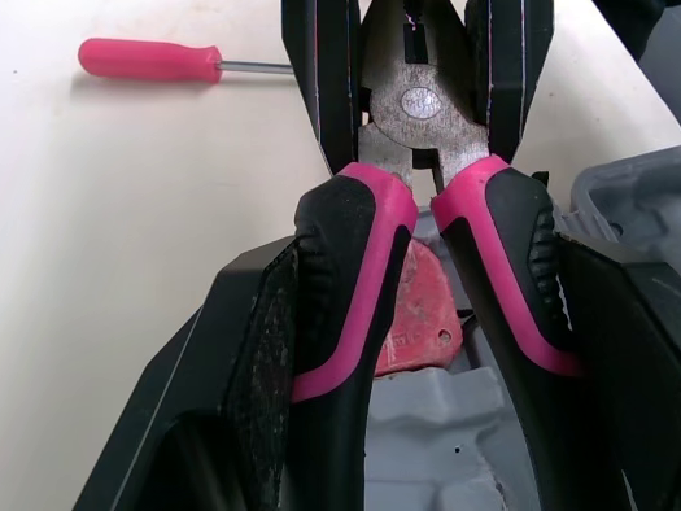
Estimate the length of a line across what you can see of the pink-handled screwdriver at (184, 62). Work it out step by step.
Physical span ≈ 2.2 cm
Opposite edges: (183, 82), (185, 46)
Span in the image = sqrt((185 - 183)^2 + (82 - 46)^2) = 36 px
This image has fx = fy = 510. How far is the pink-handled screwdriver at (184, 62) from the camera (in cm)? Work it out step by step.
Distance = focal length * physical span / span in the image = 510 * 2.2 / 36 = 31.2 cm
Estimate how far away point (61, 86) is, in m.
0.314
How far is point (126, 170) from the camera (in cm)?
27.0
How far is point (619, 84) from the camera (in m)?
0.266
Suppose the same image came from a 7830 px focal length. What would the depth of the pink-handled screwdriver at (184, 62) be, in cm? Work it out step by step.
Distance = focal length * physical span / span in the image = 7830 * 2.2 / 36 = 478.5 cm
